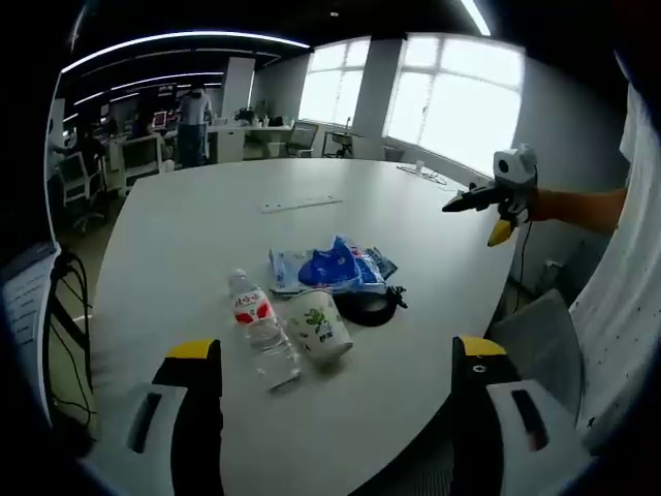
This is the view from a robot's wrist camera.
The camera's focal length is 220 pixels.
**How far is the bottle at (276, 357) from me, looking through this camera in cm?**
25 cm.

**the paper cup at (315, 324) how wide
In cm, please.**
Roughly 6 cm.

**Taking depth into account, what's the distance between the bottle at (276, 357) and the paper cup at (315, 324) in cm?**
Around 7 cm, point to point.

